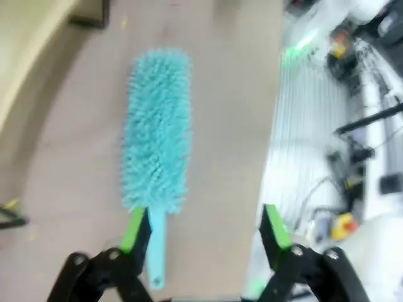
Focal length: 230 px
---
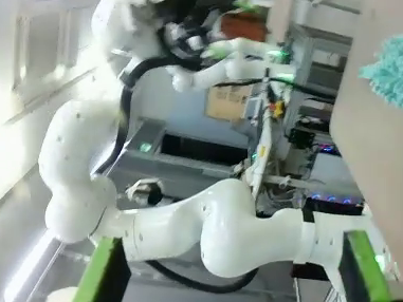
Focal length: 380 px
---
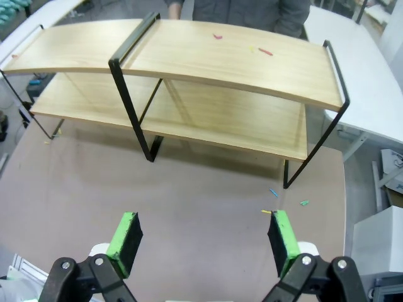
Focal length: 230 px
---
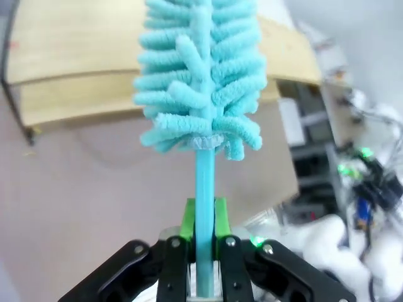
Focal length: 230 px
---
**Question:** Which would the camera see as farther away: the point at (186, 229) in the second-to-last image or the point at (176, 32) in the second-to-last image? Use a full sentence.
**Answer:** Of the point at (186, 229) in the second-to-last image and the point at (176, 32) in the second-to-last image, the one with the larger depth is the point at (186, 229) in the second-to-last image.

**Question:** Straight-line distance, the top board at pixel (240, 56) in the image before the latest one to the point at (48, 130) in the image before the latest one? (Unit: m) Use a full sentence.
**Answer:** A straight line from the top board at pixel (240, 56) in the image before the latest one to the point at (48, 130) in the image before the latest one would be 0.743 m long.

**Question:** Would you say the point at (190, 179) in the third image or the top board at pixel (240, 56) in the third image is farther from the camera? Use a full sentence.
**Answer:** Of the point at (190, 179) in the third image and the top board at pixel (240, 56) in the third image, the more remote from the camera is the point at (190, 179) in the third image.

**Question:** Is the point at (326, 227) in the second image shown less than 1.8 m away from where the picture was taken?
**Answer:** yes

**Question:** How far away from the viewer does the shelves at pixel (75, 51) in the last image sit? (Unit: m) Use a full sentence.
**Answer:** Along the camera's viewing axis, the shelves at pixel (75, 51) in the last image is 0.264 m out.

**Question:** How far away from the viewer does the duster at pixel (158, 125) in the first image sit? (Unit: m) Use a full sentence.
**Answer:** From where the picture was taken, the duster at pixel (158, 125) in the first image is about 0.362 m away.

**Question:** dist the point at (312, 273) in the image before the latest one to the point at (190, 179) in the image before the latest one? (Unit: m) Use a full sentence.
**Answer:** The Euclidean distance from the point at (312, 273) in the image before the latest one to the point at (190, 179) in the image before the latest one measures 0.560 m.

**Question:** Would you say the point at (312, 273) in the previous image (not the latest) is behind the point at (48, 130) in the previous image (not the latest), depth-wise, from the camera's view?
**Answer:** no

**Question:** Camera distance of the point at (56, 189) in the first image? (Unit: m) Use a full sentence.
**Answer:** Measured from the camera, the point at (56, 189) in the first image is 0.330 m away.

